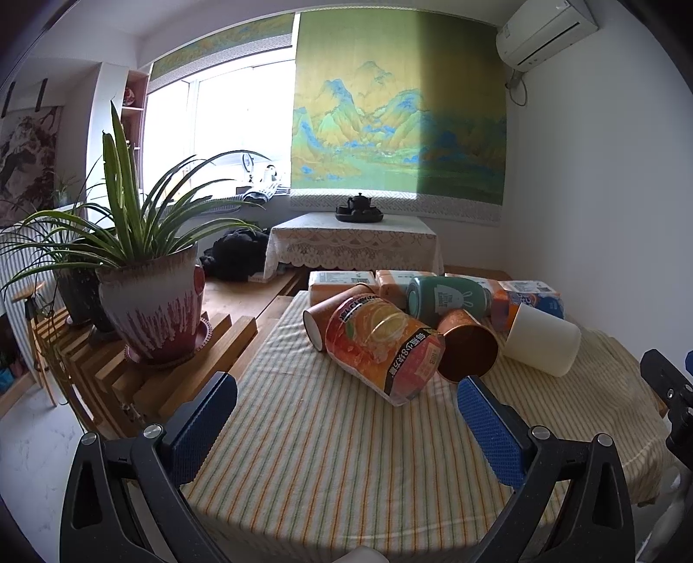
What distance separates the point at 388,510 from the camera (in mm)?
142

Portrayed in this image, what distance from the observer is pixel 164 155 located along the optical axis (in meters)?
2.00

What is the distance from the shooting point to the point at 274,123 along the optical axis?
2.09 metres

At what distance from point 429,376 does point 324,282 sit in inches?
9.32

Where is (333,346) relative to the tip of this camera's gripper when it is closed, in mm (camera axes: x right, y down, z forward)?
(-14, 16, 131)

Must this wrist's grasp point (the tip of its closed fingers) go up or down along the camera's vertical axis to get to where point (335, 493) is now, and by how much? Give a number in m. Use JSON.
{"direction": "down", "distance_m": 0.110}

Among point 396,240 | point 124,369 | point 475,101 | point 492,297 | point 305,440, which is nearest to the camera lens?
point 305,440

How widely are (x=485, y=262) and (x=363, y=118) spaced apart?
131.1 cm

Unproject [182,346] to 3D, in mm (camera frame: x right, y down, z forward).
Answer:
(-221, 69, 304)

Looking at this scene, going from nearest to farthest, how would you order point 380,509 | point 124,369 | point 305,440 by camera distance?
1. point 380,509
2. point 305,440
3. point 124,369

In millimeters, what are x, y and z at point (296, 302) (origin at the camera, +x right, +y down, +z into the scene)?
(-88, 13, 454)

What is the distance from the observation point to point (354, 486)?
0.16 meters

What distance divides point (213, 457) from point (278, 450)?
57mm

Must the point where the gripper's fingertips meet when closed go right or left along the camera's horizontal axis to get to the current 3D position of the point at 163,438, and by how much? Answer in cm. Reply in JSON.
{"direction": "left", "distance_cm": 5.5}

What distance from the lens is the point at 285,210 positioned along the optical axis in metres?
1.74

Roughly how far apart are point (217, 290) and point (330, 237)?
0.65 meters

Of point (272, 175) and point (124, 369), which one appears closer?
point (124, 369)

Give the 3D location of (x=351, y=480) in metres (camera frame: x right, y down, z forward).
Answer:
(0.003, 0.141, 0.166)

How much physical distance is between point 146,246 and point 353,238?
892 millimetres

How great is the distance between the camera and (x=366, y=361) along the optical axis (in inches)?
9.10

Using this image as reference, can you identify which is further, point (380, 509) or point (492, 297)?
point (492, 297)

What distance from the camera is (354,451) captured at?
0.637 ft

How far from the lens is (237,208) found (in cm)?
176.4

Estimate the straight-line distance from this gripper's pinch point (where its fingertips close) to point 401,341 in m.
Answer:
0.10

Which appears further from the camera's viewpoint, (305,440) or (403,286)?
(403,286)

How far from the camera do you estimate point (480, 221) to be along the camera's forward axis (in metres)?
1.64

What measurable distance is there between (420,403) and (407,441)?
0.05 m
